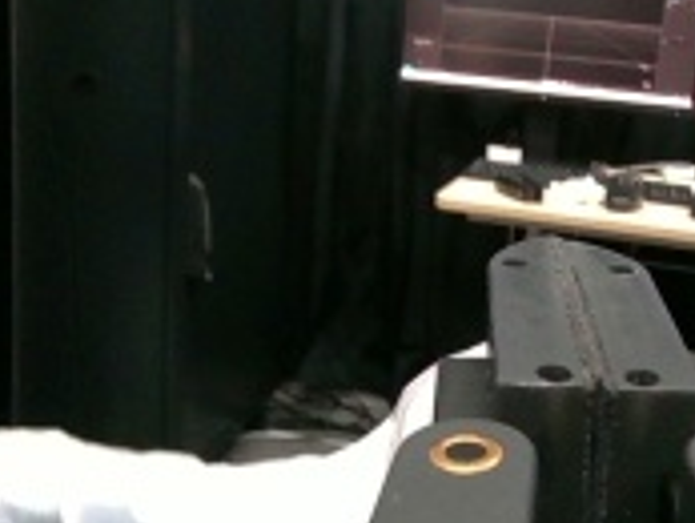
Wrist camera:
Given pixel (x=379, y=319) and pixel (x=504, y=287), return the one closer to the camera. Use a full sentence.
The nearer to the camera, of pixel (x=379, y=319) and pixel (x=504, y=287), is pixel (x=504, y=287).
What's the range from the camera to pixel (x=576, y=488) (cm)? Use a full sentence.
From the viewpoint of this photo, pixel (x=576, y=488) is 8 centimeters away.
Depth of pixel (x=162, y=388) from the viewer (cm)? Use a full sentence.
Looking through the camera, pixel (x=162, y=388) is about 169 centimeters away.
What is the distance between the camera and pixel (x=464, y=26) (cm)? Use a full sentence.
The camera sees pixel (x=464, y=26) at a depth of 176 centimeters.
